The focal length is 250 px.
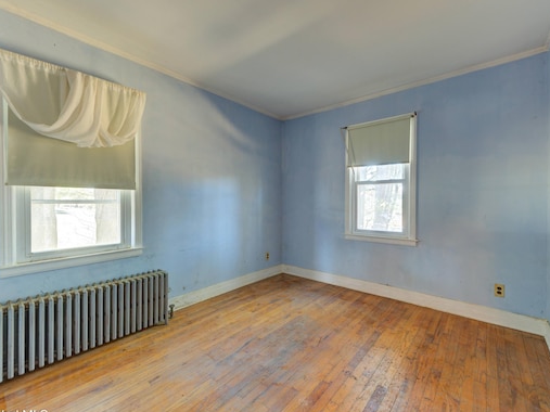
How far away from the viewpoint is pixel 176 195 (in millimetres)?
2981

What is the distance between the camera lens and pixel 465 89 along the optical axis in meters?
2.65

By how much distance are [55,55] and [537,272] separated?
466 centimetres

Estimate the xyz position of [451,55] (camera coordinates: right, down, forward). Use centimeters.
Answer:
(174, -148, 241)

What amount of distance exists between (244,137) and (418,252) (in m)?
2.78

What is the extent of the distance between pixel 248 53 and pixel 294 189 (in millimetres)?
2212

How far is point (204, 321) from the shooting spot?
269 cm

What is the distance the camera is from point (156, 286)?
8.55 feet

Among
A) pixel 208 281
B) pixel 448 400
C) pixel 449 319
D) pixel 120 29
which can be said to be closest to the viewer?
pixel 448 400

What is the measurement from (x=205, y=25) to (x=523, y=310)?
387 centimetres

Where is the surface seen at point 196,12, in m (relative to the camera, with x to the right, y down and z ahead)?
(-0.59, -1.47, 1.96)

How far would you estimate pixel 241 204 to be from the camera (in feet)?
12.3

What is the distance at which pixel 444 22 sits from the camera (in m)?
1.96

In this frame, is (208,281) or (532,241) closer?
(532,241)

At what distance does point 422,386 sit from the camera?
1696 mm

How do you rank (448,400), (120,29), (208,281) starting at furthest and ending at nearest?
(208,281)
(120,29)
(448,400)

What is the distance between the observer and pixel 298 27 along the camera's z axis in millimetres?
2088

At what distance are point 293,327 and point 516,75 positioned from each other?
3.31 metres

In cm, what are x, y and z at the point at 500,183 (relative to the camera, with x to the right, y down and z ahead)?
(229, -22, 247)

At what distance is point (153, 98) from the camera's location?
9.05ft

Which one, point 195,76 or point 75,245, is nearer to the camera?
point 75,245

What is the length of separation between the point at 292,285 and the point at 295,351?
1618mm

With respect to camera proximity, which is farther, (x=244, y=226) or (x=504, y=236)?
(x=244, y=226)
